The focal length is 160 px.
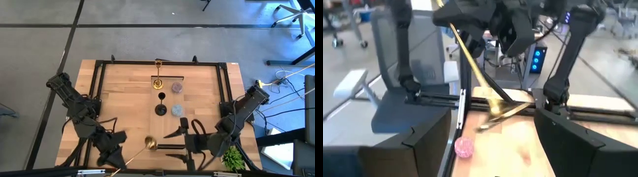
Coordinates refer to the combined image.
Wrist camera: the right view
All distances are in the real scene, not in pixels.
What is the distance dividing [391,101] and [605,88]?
2865 mm

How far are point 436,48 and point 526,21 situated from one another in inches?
41.14

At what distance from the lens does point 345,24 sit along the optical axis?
341.8cm

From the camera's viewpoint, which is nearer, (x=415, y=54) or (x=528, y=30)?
(x=528, y=30)

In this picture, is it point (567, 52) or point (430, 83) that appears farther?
point (430, 83)

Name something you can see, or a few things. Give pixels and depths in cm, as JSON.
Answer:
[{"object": "pink round holder", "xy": [464, 146], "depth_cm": 49.9}]

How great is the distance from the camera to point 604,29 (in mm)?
4429

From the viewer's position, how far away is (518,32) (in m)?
0.23

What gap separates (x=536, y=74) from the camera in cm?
264.4

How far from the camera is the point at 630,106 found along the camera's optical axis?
0.73 meters

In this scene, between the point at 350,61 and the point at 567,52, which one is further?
the point at 350,61

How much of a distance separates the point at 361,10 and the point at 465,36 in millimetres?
4770

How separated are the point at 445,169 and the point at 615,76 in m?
3.41

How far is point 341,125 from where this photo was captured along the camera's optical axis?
1.67 m

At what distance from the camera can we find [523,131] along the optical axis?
1.985 feet

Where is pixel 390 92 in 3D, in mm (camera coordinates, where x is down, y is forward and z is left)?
(40, 1265, 708)

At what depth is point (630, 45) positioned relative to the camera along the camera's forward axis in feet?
12.83

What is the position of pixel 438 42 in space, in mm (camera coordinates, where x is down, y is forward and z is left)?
(-330, 1176, 303)
